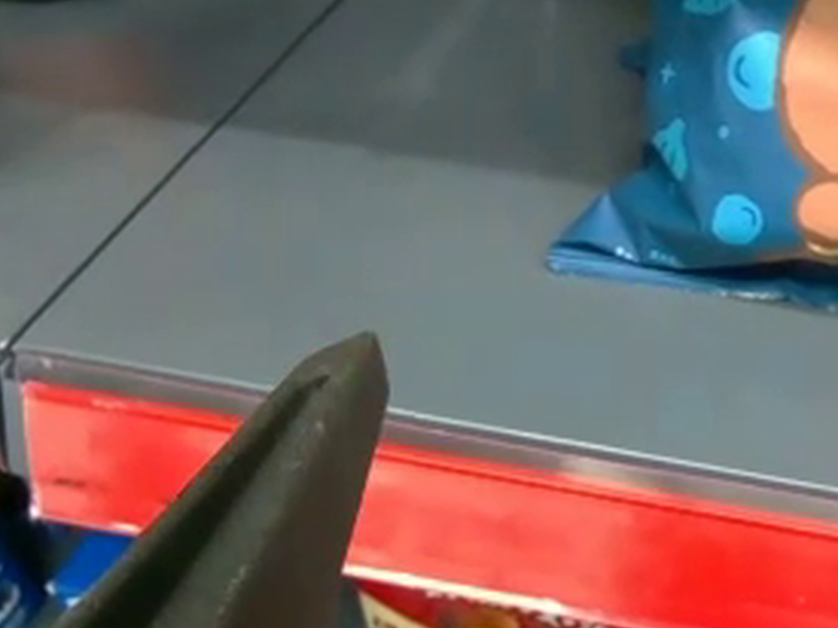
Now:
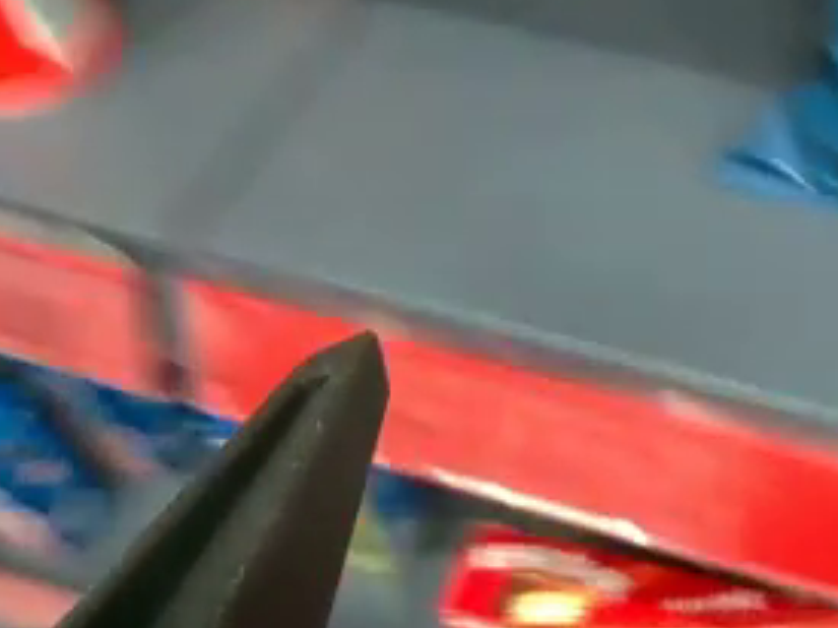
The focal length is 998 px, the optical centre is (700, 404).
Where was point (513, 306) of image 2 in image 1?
hidden
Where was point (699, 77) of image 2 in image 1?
[536, 182]
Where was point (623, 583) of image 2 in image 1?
out of view
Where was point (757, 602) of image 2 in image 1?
out of view
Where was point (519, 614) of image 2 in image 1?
out of view
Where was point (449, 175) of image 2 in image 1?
[297, 276]
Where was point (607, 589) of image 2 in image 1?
out of view
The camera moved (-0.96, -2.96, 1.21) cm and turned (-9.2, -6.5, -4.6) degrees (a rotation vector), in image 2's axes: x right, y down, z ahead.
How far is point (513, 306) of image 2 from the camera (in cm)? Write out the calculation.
In image 1: hidden, so can't triangulate
Depth by eye ~ 26.7 cm
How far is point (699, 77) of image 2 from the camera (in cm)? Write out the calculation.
In image 1: (536, 182)
Lens distortion: small
With the camera's turn undone = (536, 182) rotated by (9.2, 6.5, 4.6) degrees = (671, 1)
Shift in y = 1 - 77 = -76 px
Pixels from centre = 1 - 404 = -403 px
Depth = (focal length * move down - pixels from centre * move ahead) / shift = (998 * (-2.96) - (-403) * 1.21) / (-76) = (-2954.08 - (-487.63)) / (-76) = -2466.45 / (-76) = 32.5 cm
